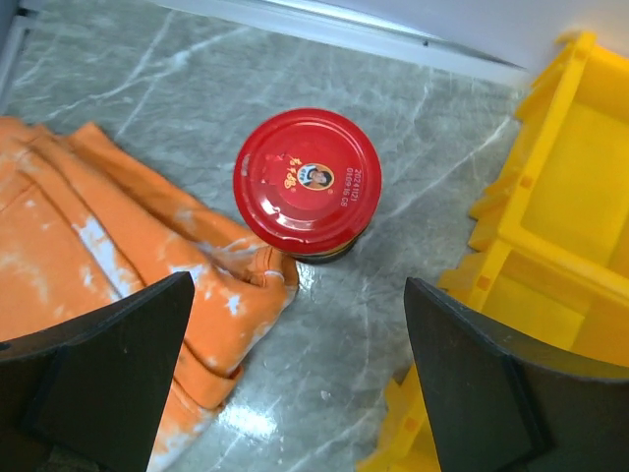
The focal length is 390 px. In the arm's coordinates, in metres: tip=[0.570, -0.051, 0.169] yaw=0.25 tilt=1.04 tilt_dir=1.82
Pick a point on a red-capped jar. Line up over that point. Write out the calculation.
Red-capped jar: at (307, 172)
Going straight down, the gripper lands at: (306, 292)
Gap right in the image ~ 0.003 m
Gap up in the image ~ 0.049 m
Image right, in the arm's axes = (cos(yaw), sin(yaw)) = (cos(0.25), sin(0.25)) = (0.969, 0.247)
Image up, in the arm's axes = (-sin(yaw), cos(yaw)) = (-0.247, 0.969)
Move = gap right * image right + gap up * image up = 0.003 * (0.969, 0.247) + 0.049 * (-0.247, 0.969) = (-0.009, 0.048) m
Goal = tip + move = (0.570, -0.051) + (-0.009, 0.048) = (0.561, -0.003) m
Distance to move = sqrt((-0.009)**2 + 0.048**2) = 0.049 m
Lined up before moving (within 0.02 m)? 0.049 >= 0.02, so no
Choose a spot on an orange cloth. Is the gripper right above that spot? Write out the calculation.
Orange cloth: at (96, 226)
Going straight down, the gripper lands at: (306, 292)
Gap right in the image ~ -0.145 m
Gap up in the image ~ 0.043 m
Image right, in the arm's axes = (cos(yaw), sin(yaw)) = (cos(0.25), sin(0.25)) = (0.969, 0.247)
Image up, in the arm's axes = (-sin(yaw), cos(yaw)) = (-0.247, 0.969)
Move = gap right * image right + gap up * image up = -0.145 * (0.969, 0.247) + 0.043 * (-0.247, 0.969) = (-0.151, 0.006) m
Goal = tip + move = (0.570, -0.051) + (-0.151, 0.006) = (0.419, -0.045) m
Distance to move = sqrt((-0.151)**2 + 0.006**2) = 0.151 m
Lined up (within 0.02 m)? 0.151 >= 0.02, so no
